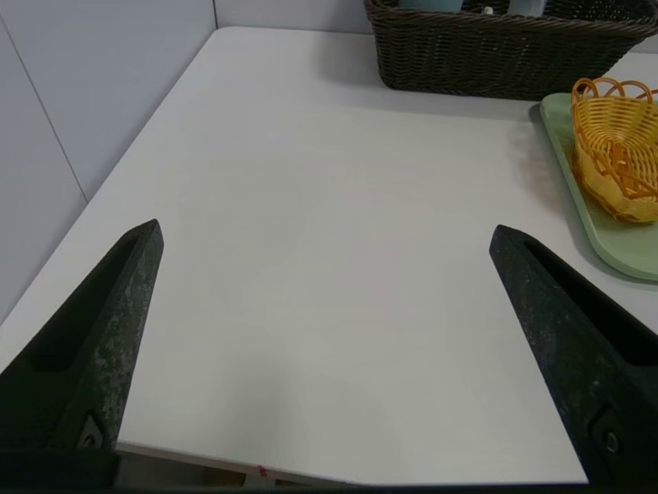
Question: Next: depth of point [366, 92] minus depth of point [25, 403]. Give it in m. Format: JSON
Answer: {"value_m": 0.465}

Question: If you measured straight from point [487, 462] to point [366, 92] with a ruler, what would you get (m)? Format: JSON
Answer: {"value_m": 0.414}

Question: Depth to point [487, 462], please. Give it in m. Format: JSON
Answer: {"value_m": 0.249}

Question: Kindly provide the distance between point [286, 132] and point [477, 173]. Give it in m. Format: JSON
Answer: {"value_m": 0.195}

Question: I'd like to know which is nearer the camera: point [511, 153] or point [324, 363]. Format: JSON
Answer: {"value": "point [324, 363]"}

